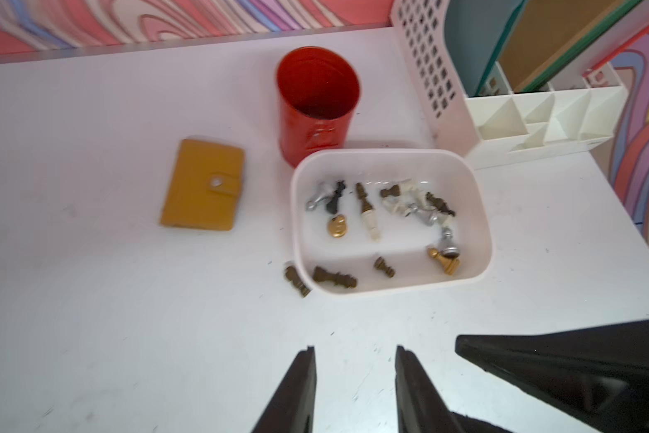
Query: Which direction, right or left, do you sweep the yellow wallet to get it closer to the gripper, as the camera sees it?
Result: Right
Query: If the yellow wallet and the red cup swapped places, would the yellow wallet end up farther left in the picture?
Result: No
